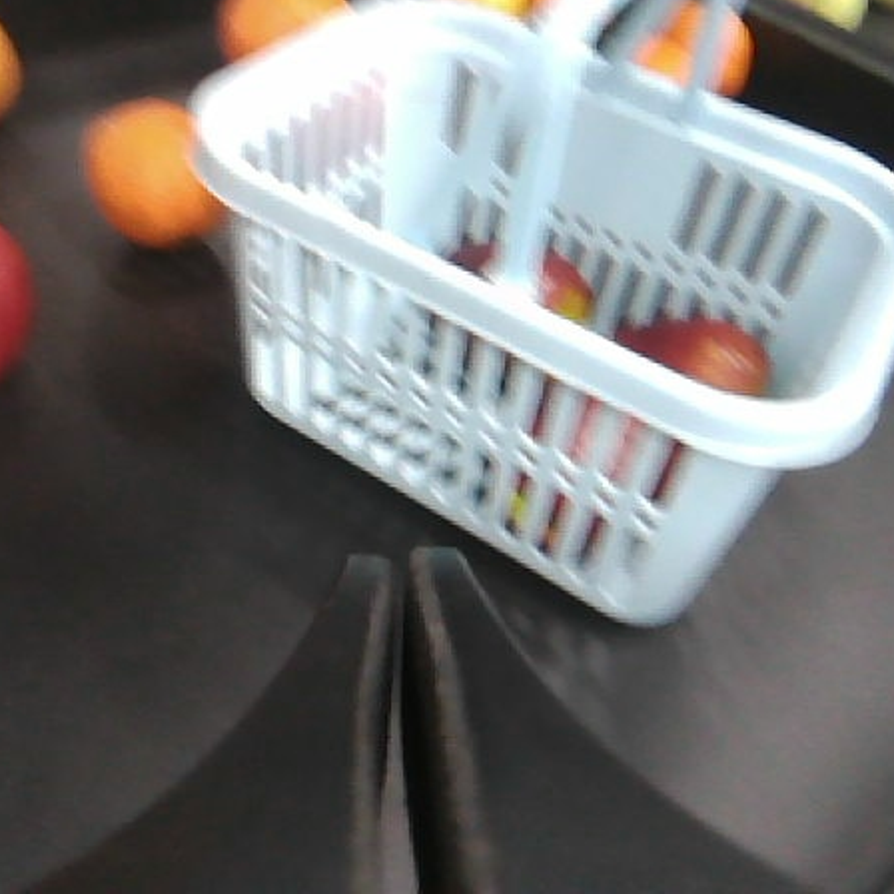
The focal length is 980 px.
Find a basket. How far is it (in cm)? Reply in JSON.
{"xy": [422, 124], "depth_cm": 51.1}
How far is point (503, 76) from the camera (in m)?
0.48
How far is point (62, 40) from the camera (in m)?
0.71
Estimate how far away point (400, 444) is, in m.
0.42
